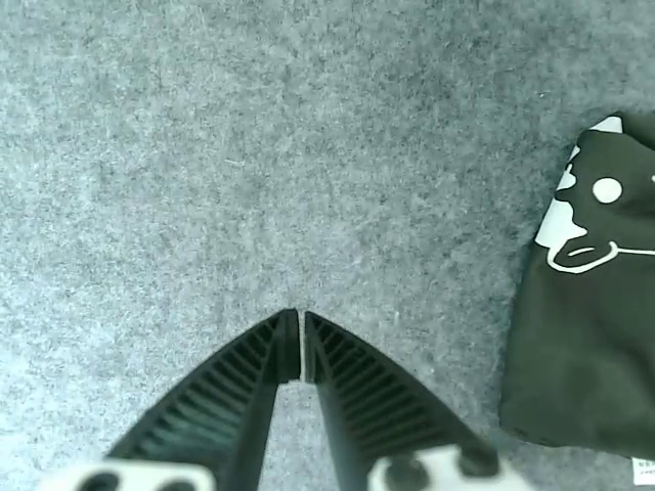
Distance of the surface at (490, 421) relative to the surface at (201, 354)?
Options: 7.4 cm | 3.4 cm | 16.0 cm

16.0 cm

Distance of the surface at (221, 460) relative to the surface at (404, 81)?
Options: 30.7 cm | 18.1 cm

18.1 cm

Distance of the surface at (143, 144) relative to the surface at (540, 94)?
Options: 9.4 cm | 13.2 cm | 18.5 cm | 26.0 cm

18.5 cm

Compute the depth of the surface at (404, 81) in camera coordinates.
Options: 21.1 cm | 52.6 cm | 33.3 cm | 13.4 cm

21.1 cm

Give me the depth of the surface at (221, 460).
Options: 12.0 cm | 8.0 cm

8.0 cm

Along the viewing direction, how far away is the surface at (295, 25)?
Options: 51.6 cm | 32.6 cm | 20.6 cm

20.6 cm

